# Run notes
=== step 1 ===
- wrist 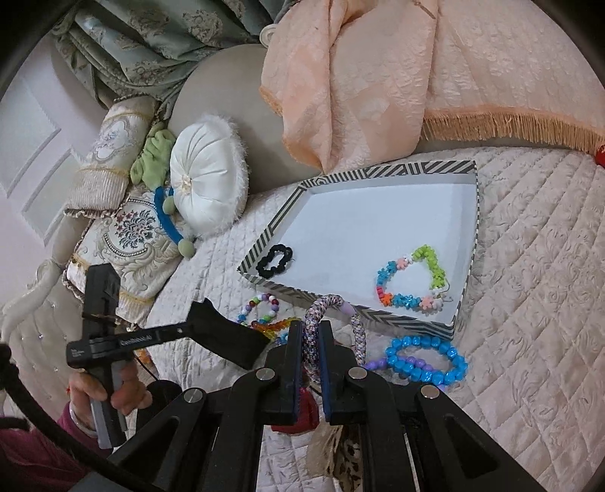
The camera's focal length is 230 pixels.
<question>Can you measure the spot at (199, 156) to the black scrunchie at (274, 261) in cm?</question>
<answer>Roughly 41.8 cm.</answer>
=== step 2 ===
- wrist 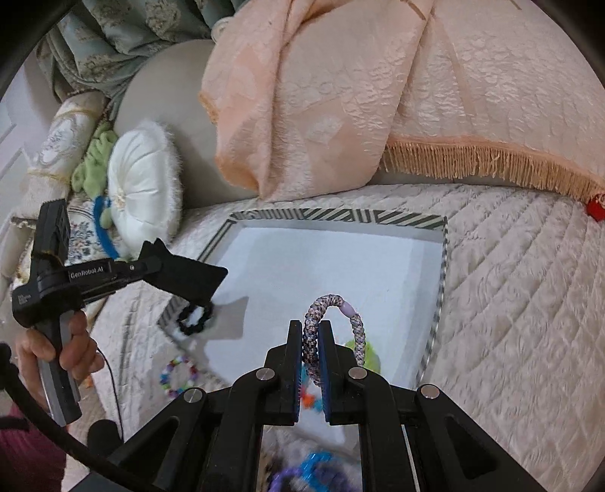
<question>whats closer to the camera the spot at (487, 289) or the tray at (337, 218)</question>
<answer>The spot at (487, 289).</answer>
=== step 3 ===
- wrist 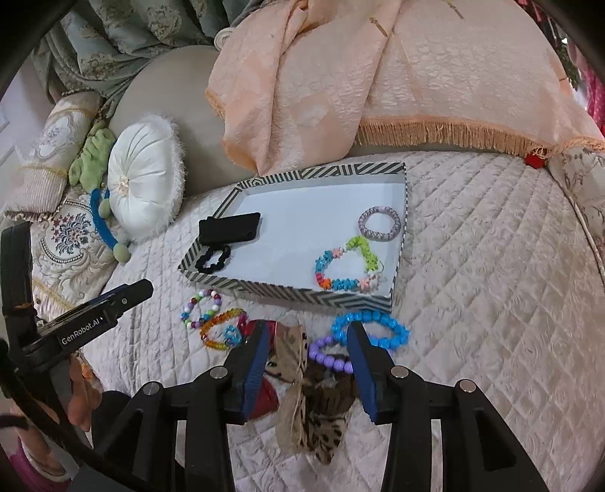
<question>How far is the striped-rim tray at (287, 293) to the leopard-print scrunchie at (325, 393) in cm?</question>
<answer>Roughly 11.8 cm.</answer>
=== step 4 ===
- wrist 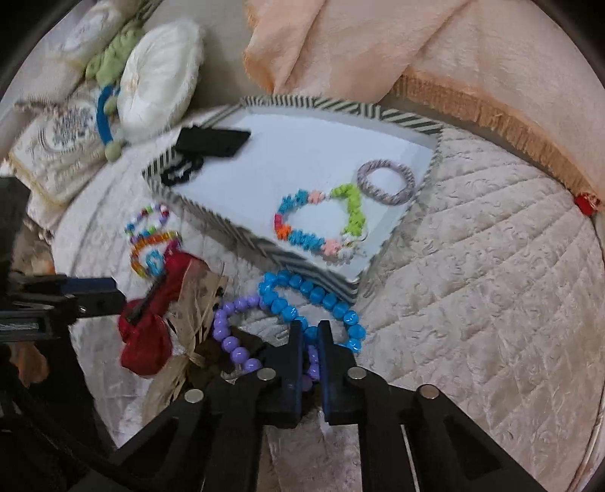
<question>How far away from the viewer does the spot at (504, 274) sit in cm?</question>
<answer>Roughly 13.8 cm.</answer>
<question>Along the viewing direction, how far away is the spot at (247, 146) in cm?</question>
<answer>Roughly 28.1 cm.</answer>
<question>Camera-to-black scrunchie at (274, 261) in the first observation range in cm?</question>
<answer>Roughly 39.3 cm.</answer>
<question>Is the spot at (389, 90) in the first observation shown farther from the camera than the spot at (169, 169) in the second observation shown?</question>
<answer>No.</answer>
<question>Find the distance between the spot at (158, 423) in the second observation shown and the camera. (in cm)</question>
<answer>Roughly 4.5 cm.</answer>
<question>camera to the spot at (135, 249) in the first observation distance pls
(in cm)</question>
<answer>Roughly 69.2 cm.</answer>
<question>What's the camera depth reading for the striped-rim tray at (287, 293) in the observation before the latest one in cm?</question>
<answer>Roughly 25.4 cm.</answer>
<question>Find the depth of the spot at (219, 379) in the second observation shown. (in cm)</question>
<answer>Roughly 23.5 cm.</answer>
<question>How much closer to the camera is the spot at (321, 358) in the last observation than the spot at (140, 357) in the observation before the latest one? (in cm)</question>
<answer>21.2 cm.</answer>
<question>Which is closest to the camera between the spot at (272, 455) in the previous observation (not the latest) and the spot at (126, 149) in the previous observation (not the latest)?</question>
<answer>The spot at (272, 455) in the previous observation (not the latest).</answer>
